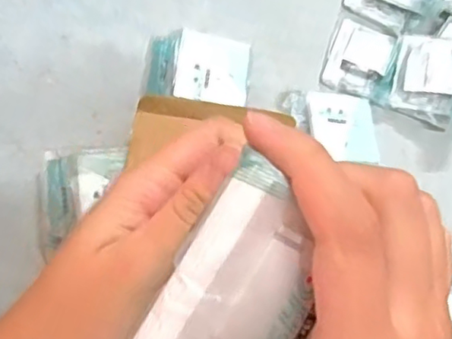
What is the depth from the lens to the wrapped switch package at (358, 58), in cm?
70.6
